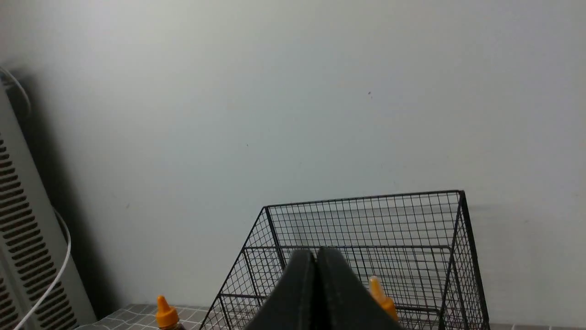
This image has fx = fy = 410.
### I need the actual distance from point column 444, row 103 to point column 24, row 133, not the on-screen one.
Approximately 97.7 cm.

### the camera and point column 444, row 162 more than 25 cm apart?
Yes.

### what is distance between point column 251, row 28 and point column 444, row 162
Approximately 35.3 cm.

